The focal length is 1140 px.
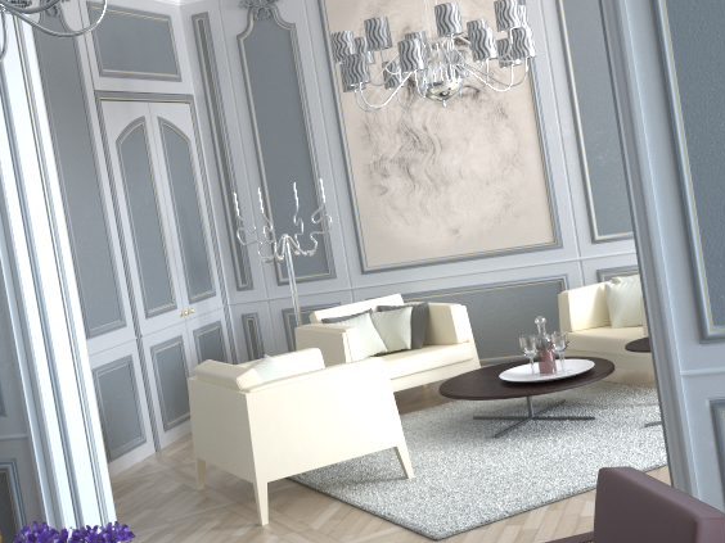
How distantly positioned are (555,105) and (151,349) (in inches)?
110

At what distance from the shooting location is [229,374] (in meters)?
4.92

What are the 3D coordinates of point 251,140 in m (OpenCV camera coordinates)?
(-0.73, -0.86, 7.41)

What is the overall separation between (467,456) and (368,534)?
99 centimetres

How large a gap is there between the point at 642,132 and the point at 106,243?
12.6 feet

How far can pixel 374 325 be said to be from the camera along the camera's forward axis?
6676 millimetres

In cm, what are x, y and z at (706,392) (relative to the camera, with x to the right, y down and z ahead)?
(95, 33, 316)

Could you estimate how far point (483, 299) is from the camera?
7.06m

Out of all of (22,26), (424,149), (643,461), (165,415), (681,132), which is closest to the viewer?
(681,132)

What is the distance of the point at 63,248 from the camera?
160 inches

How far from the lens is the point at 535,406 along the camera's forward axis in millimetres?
6031

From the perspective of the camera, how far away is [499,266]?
7.01m

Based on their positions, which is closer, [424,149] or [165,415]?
[165,415]

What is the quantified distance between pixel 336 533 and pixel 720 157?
7.18ft

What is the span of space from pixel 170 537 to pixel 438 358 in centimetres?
210

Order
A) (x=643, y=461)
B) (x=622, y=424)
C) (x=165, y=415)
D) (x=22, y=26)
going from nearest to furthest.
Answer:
(x=22, y=26) → (x=643, y=461) → (x=622, y=424) → (x=165, y=415)

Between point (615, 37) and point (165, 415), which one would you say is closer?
point (615, 37)

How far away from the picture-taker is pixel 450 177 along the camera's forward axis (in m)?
7.03

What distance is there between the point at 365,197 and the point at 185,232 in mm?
1156

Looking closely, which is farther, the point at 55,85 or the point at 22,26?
the point at 55,85

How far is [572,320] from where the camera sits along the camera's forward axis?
20.4ft

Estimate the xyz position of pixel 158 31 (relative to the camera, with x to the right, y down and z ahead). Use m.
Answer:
(-1.28, -1.52, 7.14)

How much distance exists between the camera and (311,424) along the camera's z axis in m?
4.83
